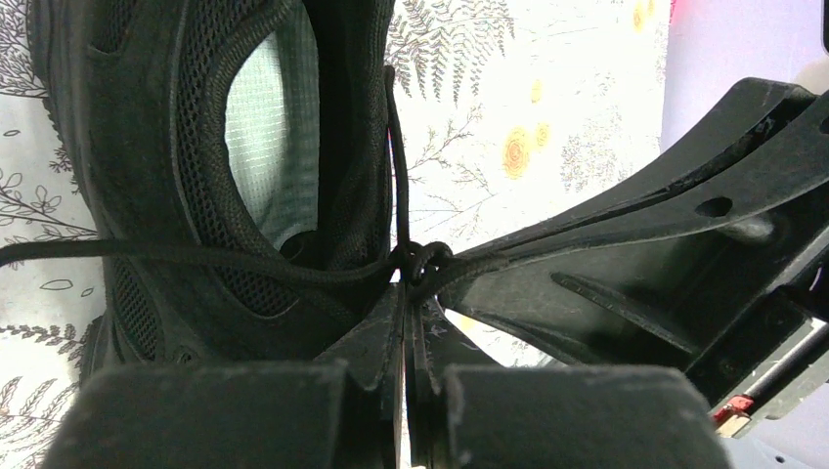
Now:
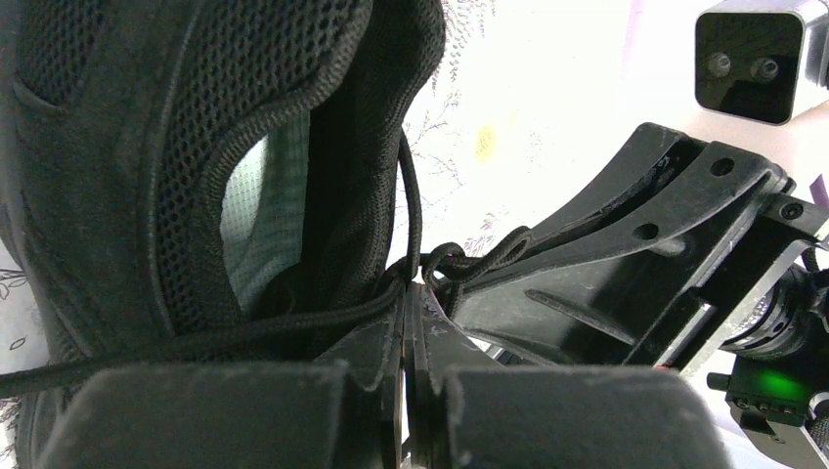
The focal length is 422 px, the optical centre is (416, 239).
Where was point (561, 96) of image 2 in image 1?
[595, 114]
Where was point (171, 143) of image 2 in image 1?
[183, 61]
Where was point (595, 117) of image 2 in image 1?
[639, 138]
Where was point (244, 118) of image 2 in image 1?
[232, 35]
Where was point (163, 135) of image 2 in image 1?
[178, 56]
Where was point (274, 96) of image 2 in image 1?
[250, 12]
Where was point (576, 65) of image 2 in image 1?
[609, 86]
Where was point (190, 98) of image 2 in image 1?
[194, 24]
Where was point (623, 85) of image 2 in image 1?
[668, 107]
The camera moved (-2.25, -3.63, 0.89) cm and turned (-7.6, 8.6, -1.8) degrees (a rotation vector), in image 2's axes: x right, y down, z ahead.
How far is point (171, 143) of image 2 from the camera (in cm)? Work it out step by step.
In image 1: (183, 61)
Lens distortion: small
Corrected for the turn = (183, 61) rotated by (7.6, -8.6, 1.8) degrees = (78, -44)
Parallax in y = -44 - 143 = -187 px
Pixels from centre = -44 - 239 = -283 px
Depth = (focal length * move down - pixels from centre * move ahead) / parallax = (422 * (-3.63) - (-283) * 0.89) / (-187) = (-1531.86 - (-251.87)) / (-187) = -1279.99 / (-187) = 6.8 cm
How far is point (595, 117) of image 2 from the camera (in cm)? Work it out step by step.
In image 1: (639, 138)
Lens distortion: small
Corrected for the turn = (639, 138) rotated by (7.6, -8.6, 1.8) degrees = (574, 91)
Parallax in y = 91 - 117 = -26 px
Pixels from centre = 91 - 239 = -148 px
Depth = (focal length * move down - pixels from centre * move ahead) / parallax = (422 * (-3.63) - (-148) * 0.89) / (-26) = (-1531.86 - (-131.72)) / (-26) = -1400.14 / (-26) = 53.9 cm
